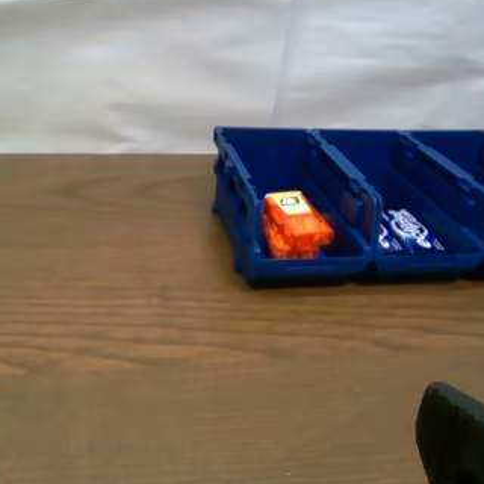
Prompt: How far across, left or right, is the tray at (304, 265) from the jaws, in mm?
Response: right: 86

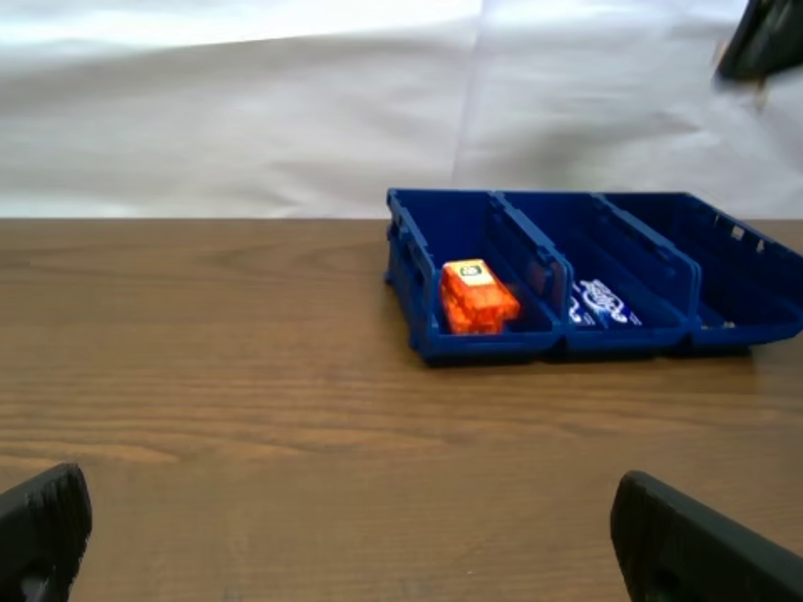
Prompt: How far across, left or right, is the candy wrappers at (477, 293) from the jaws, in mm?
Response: right: 83

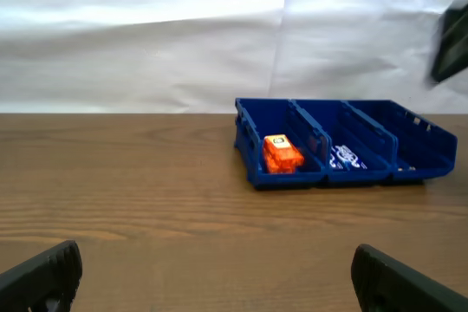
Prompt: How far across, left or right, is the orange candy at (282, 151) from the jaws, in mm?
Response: right: 83

